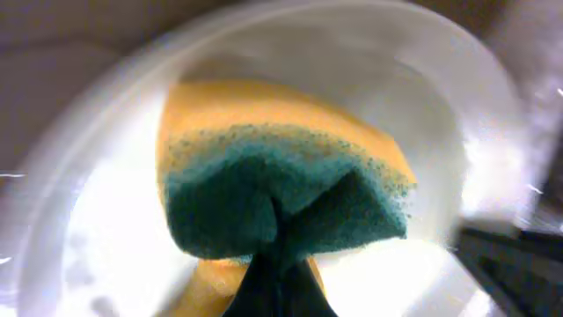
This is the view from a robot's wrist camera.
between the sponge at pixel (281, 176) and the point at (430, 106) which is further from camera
The point at (430, 106)

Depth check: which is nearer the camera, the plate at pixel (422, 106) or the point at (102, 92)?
The point at (102, 92)

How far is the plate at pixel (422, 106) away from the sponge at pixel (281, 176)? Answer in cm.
Roughly 6.8 centimetres

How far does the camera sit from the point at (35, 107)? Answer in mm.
Roughly 74 millimetres

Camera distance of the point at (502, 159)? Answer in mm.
Roughly 141 millimetres

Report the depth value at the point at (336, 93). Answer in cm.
Roughly 10.3 centimetres

